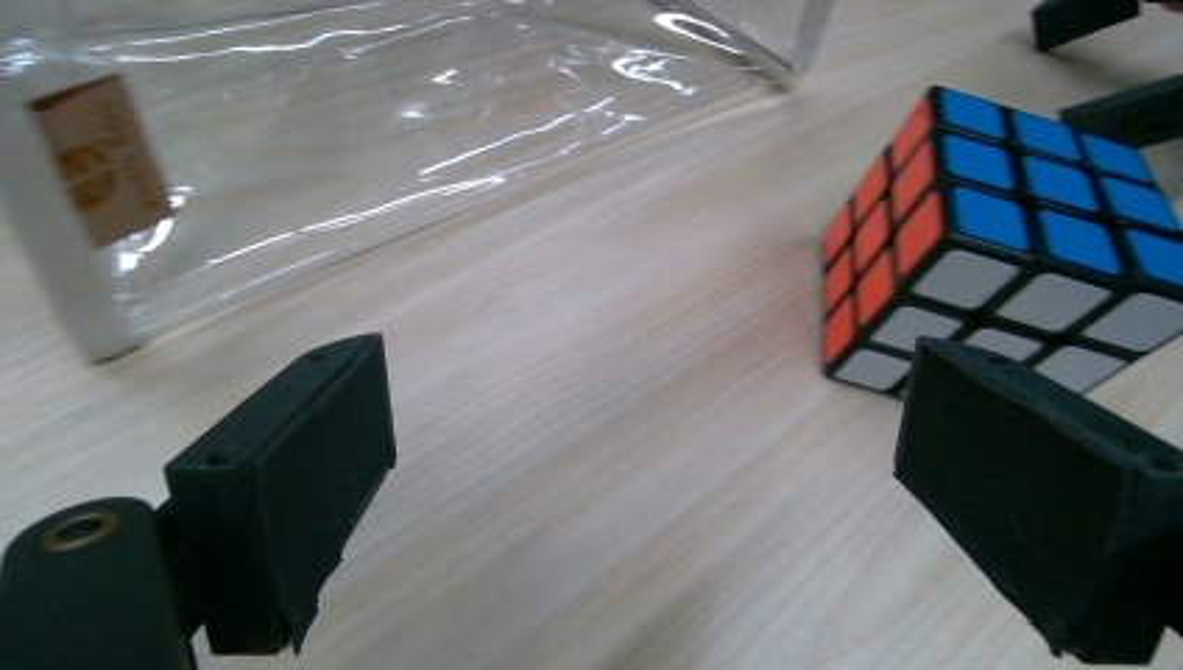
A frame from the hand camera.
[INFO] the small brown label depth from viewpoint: 4.5 inches
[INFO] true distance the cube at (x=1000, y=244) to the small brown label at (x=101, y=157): 7.0 inches
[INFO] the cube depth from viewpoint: 4.8 inches
